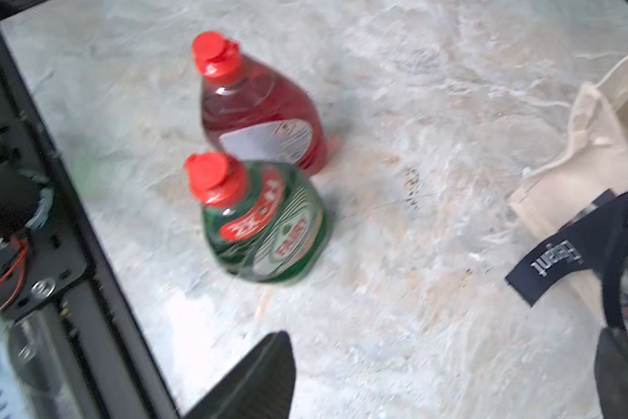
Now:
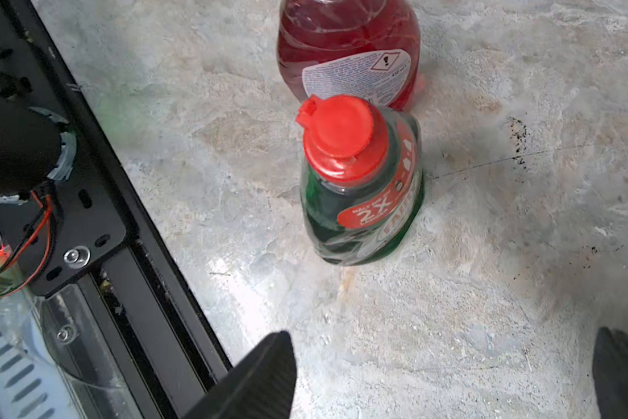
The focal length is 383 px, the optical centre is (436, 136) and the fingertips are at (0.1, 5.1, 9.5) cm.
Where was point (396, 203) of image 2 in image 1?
[266, 223]
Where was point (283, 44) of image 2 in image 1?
[204, 119]
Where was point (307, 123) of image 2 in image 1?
[190, 167]
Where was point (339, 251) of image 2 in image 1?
[231, 262]
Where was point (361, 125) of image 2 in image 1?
[218, 167]
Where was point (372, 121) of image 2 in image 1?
[227, 164]
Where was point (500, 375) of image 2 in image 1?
[385, 377]
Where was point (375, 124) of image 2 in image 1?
[231, 167]
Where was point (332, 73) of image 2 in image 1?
[243, 137]
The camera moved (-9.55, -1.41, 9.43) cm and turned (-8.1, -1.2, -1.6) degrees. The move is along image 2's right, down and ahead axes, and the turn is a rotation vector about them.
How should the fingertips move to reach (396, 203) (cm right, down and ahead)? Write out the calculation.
Same point in image 1: (266, 223)
Lens distortion: small
Without the rotation = (266, 223) rotated by (8.1, 1.2, 1.6) degrees = (277, 162)
Shift in x = 277 - 396 = -119 px
Pixels from centre = 277 - 436 = -159 px
Depth = (focal length · move right - pixels from centre · move ahead) / shift = (383 · (-9.55) - (-159) · 9.43) / (-119) = (-3657.65 - (-1499.37)) / (-119) = -2158.28 / (-119) = 18.1 cm
Right of the camera ≈ -1.9 cm
Down from the camera ≈ 3.0 cm
From the fingertips = (right, down, depth) - fingertips = (-1.9, 3.0, 18.1) - (0.1, 5.1, 9.5) = (-2.0, -2.1, 8.6) cm
Would the fingertips close on that exact spot? no
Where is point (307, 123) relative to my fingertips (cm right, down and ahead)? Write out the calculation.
Same point in image 1: (190, 167)
Lens distortion: small
Without the rotation = (190, 167) rotated by (8.1, 1.2, 1.6) degrees = (201, 106)
Shift in x = 201 - 307 = -106 px
Pixels from centre = 201 - 436 = -235 px
Depth = (focal length · move right - pixels from centre · move ahead) / shift = (383 · (-9.55) - (-235) · 9.43) / (-106) = (-3657.65 - (-2216.05)) / (-106) = -1441.6 / (-106) = 13.6 cm
Right of the camera = (x - centre x) · depth / focal length = (307 - 436) · 13.6 / 383 = -4.6 cm
Down from the camera = (y - centre y) · depth / focal length = (123 - 136) · 13.6 / 383 = -0.5 cm
From the fingertips = (right, down, depth) - fingertips = (-4.6, -0.5, 13.6) - (0.1, 5.1, 9.5) = (-4.7, -5.6, 4.1) cm
Would the fingertips close on that exact spot? no
